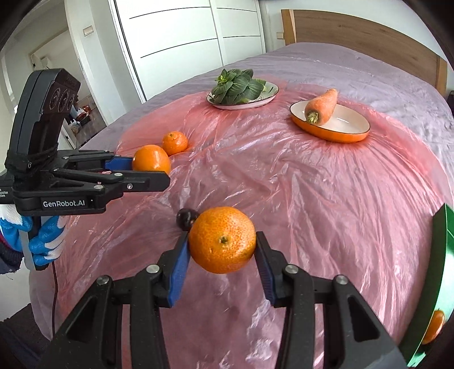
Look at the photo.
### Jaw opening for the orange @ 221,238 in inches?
1.6

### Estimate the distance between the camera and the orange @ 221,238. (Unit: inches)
3.8

